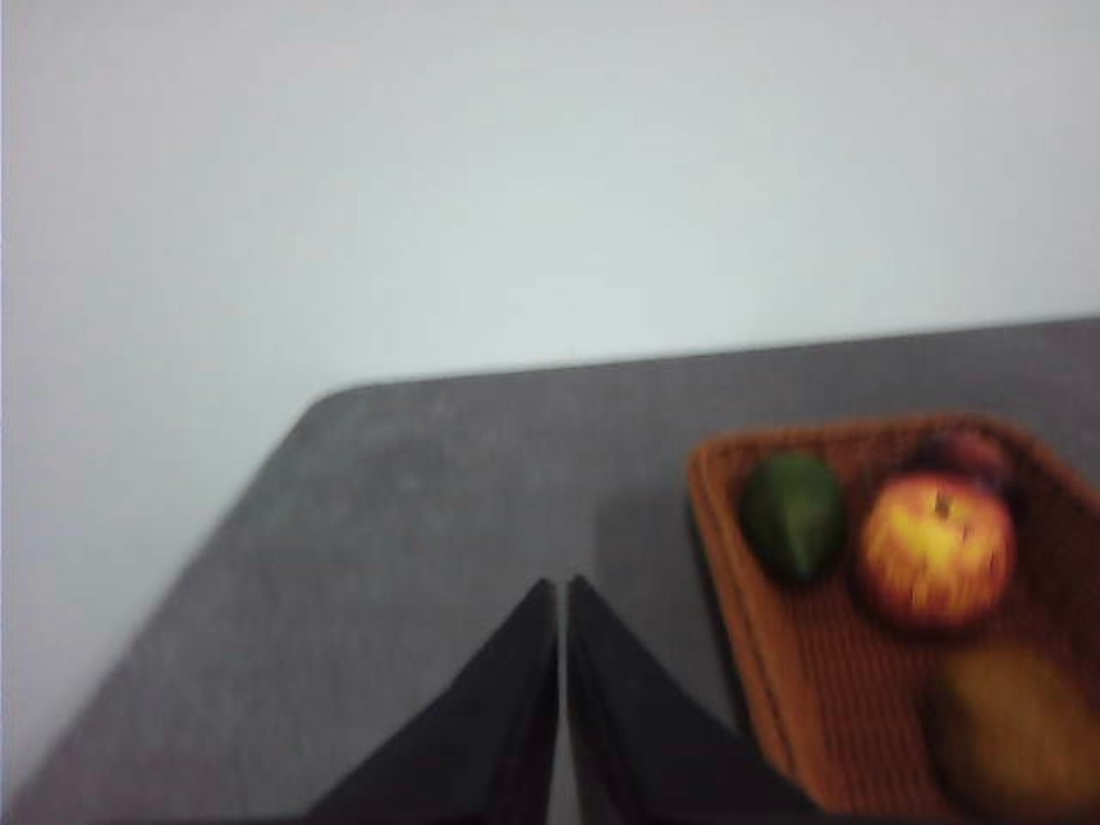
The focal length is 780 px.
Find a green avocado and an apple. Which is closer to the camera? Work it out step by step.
Green avocado: pixel (793, 499), depth: about 41.2 cm
Apple: pixel (937, 542), depth: about 35.0 cm
Comparison: 35.0 < 41.2
Closer: apple
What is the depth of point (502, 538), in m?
0.514
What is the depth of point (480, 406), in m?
0.707
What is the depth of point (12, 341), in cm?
73.0
